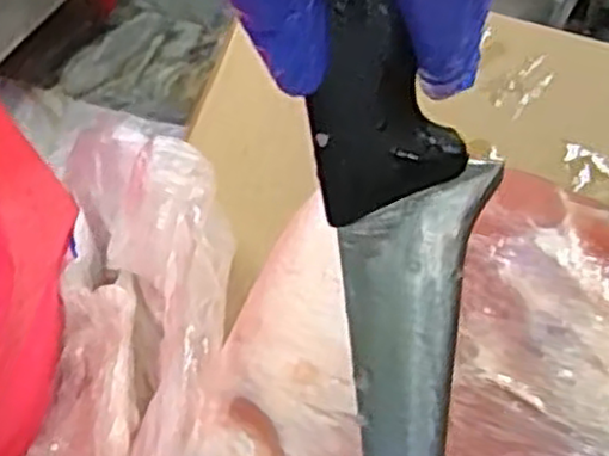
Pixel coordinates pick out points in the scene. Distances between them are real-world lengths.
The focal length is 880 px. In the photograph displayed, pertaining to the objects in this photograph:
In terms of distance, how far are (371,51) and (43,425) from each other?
1.168ft

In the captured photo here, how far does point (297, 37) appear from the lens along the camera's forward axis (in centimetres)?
19.9

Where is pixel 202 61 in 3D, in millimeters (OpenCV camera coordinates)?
(-172, -278, 1452)

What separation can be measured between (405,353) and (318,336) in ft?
0.367

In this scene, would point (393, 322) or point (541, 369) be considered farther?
point (541, 369)

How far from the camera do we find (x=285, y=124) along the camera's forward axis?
58.7 cm

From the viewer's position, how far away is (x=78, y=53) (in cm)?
148.2

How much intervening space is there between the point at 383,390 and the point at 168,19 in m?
1.333

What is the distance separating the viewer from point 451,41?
0.208 metres

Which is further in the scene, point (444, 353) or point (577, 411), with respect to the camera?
point (577, 411)

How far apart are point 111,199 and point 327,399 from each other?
10.32 inches

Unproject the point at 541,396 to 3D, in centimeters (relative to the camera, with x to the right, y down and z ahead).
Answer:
(9.4, 6.8, 36.6)

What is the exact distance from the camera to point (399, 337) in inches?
10.65

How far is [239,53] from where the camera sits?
0.597m

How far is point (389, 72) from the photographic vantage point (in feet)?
0.702

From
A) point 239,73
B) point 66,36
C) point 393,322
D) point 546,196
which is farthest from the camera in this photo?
point 66,36

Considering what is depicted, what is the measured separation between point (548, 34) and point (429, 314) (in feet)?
1.424

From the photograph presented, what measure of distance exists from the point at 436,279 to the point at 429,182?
3.5 cm

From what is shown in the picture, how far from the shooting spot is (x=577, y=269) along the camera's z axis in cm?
38.3

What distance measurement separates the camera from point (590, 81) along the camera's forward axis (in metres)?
0.637

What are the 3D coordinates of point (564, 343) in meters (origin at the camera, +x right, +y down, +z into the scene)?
(0.105, 0.047, 0.371)

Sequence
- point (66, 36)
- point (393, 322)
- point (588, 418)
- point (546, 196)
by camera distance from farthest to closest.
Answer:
1. point (66, 36)
2. point (546, 196)
3. point (588, 418)
4. point (393, 322)

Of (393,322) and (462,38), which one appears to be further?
(393,322)
